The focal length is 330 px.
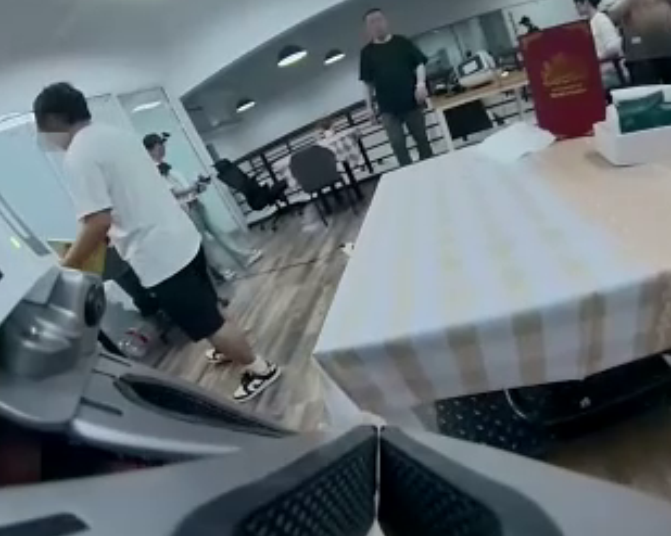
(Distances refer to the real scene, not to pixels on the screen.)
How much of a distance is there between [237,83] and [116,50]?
191.2cm

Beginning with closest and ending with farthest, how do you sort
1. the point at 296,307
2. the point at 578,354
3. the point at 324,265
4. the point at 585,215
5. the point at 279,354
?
the point at 578,354 < the point at 585,215 < the point at 279,354 < the point at 296,307 < the point at 324,265

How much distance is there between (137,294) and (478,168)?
2488 millimetres

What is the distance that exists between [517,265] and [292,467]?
369 mm

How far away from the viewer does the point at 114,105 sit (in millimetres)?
3101

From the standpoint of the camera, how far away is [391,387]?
15.70 inches

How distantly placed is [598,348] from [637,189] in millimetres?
271

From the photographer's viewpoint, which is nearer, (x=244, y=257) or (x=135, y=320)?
(x=135, y=320)

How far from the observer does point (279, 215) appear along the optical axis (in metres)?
4.376

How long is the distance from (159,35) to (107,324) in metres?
3.629

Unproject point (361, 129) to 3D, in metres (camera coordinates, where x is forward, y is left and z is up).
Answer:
(3.974, -0.300, 1.767)

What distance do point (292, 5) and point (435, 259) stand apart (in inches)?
161.59

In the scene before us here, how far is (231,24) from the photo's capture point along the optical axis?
11.190 feet

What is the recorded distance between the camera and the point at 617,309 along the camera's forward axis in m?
0.266

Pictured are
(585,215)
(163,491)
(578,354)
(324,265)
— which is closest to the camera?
(163,491)

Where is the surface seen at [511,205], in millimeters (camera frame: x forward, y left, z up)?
(502, -297, 109)

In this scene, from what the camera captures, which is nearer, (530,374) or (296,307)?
(530,374)

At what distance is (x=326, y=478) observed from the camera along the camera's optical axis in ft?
0.253

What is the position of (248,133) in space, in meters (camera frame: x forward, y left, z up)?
(5.039, 1.419, 2.135)

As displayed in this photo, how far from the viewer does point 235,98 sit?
4.783m

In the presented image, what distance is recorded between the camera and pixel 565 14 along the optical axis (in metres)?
3.222

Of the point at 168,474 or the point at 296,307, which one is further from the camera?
the point at 296,307

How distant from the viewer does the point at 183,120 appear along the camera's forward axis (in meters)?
4.038
